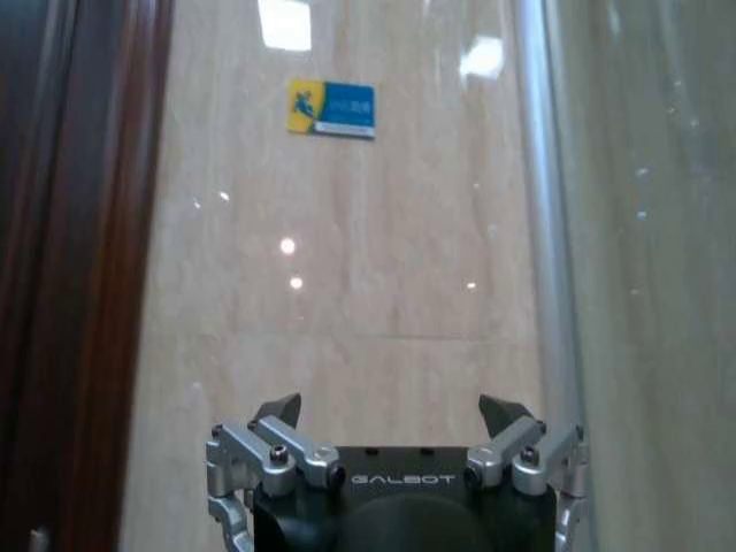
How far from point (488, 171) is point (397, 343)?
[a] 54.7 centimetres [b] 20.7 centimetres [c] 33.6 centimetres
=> [b]
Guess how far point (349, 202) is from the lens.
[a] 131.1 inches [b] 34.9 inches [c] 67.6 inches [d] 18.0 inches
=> [d]
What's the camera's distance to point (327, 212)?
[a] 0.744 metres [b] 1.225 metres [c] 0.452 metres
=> [c]
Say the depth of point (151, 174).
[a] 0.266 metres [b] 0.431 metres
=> [b]
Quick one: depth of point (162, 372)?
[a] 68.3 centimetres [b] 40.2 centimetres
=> [b]
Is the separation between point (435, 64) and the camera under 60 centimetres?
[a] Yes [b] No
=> [a]
